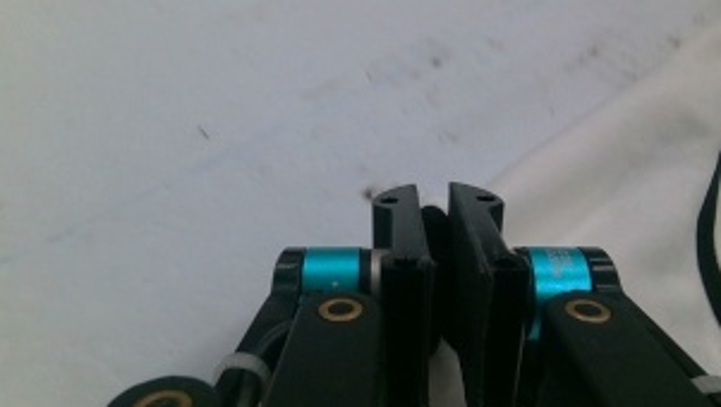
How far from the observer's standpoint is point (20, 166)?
0.15 metres

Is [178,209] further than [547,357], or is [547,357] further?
[178,209]

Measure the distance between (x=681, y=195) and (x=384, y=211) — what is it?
130mm

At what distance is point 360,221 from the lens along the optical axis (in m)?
0.16

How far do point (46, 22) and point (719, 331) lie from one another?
9.76 inches

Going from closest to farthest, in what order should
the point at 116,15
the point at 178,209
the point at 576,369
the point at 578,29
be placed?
the point at 576,369, the point at 178,209, the point at 116,15, the point at 578,29

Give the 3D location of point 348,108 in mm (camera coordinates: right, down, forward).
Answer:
(-4, -33, 186)

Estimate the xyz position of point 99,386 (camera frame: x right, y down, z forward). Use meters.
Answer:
(-0.059, 0.042, 0.119)

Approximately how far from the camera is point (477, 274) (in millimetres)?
83

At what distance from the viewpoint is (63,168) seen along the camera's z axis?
156mm

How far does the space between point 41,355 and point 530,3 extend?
0.781ft

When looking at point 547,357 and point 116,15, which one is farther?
point 116,15

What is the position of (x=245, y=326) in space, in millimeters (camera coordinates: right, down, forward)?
(-29, 31, 131)

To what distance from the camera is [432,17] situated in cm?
22.9

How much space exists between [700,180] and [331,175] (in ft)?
0.44

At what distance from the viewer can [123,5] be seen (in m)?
0.21

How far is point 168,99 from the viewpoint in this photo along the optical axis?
0.588ft

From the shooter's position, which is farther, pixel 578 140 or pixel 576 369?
pixel 578 140

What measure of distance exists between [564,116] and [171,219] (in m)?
0.14

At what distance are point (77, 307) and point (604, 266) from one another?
12.0cm

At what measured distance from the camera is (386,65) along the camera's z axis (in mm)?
204

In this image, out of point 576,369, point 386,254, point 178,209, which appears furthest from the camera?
point 178,209

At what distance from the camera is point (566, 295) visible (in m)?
0.07
